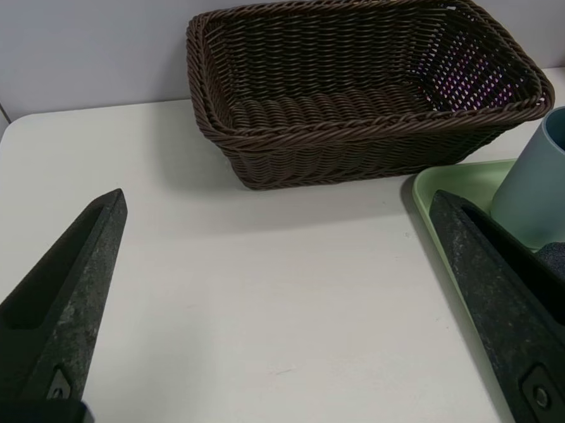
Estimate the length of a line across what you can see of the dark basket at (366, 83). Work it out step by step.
True span ≈ 29.6 cm
Opposite edges: (192, 103), (540, 70)
Apparent span = sqrt((540 - 192)^2 + (103 - 70)^2) = 350 px
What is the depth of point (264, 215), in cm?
38.4
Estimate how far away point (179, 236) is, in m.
0.373
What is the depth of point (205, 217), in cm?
38.5
